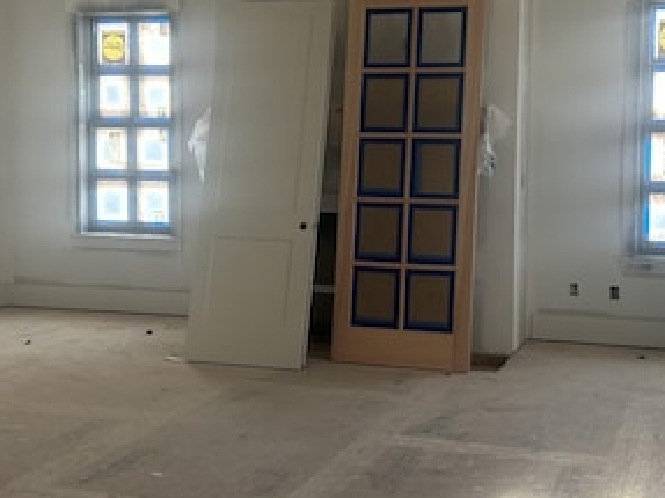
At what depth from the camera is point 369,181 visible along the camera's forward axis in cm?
617

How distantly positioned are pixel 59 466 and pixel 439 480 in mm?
1573

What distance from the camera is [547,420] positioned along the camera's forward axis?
4.95 metres

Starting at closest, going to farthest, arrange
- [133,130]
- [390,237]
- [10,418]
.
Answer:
1. [10,418]
2. [390,237]
3. [133,130]

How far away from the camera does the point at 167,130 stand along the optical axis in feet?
24.8

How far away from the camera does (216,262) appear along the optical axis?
6.22 meters

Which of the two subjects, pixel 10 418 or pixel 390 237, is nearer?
pixel 10 418

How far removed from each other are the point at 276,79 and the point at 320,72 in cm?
29

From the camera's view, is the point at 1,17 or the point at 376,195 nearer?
the point at 376,195

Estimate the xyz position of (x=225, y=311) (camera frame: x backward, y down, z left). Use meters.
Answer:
(-6.17, 0.37, 0.64)

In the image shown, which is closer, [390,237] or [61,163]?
[390,237]

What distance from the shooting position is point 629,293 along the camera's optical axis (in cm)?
653

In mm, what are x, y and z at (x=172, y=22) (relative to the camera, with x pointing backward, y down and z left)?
(-7407, -1669, 1173)

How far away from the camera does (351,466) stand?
4282 mm

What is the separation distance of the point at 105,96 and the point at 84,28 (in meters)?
0.53

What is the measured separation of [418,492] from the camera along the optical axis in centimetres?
400

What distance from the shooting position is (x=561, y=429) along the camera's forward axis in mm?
4808

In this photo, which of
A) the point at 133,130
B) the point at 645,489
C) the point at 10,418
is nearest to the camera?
the point at 645,489

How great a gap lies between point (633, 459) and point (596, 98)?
2.82 metres

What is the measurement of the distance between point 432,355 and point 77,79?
11.7 feet

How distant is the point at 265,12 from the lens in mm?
6360

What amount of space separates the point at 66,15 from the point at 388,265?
336 cm

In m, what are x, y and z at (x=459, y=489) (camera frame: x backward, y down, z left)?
(-4.04, 0.94, -0.50)
